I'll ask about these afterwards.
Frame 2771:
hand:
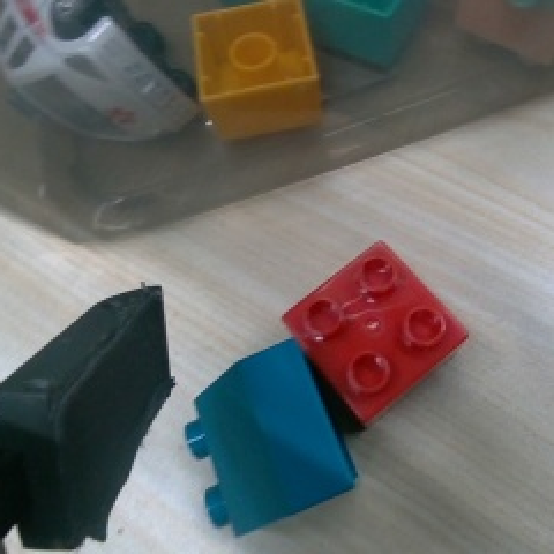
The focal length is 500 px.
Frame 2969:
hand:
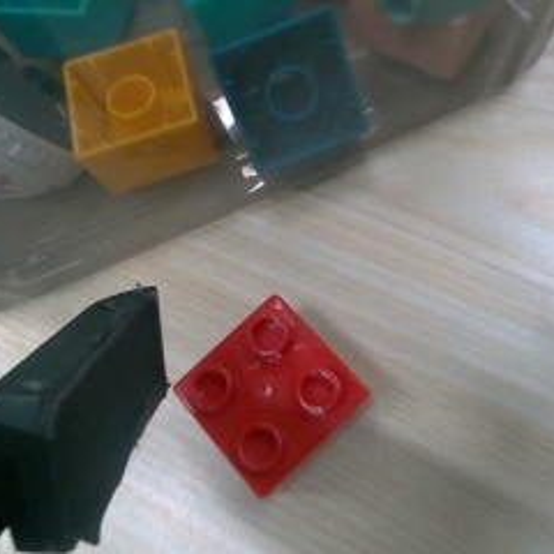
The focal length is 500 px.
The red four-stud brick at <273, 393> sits 10.7 centimeters from the camera.
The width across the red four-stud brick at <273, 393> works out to 3.1 centimeters.
